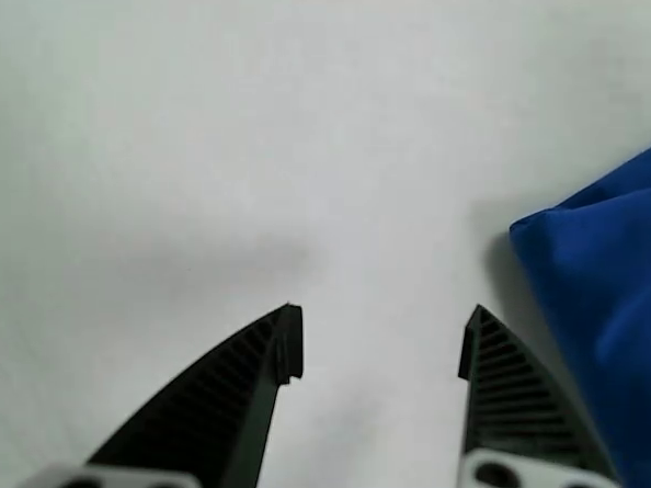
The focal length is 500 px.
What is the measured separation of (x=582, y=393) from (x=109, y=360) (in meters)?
0.175

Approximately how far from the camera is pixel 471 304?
182 millimetres

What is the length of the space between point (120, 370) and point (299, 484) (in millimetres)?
85

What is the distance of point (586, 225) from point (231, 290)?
0.123 meters

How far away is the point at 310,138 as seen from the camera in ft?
0.575

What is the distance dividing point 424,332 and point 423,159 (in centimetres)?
6.4

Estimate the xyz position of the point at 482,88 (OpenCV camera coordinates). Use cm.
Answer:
(5.0, -5.0, 16.2)

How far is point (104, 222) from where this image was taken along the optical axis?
7.28 inches

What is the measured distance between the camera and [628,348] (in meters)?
0.162

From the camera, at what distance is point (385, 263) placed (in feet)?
0.595

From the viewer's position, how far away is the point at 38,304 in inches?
7.53

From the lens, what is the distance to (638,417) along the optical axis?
165 millimetres

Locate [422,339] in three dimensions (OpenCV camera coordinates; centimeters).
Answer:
(3.6, 3.5, 18.6)

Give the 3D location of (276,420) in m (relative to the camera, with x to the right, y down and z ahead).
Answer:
(-0.019, 0.069, 0.195)

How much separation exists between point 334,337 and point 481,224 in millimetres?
67

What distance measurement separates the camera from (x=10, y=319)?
0.632 ft

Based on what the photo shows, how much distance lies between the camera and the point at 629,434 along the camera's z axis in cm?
16.7

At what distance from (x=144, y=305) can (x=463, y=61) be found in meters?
0.142
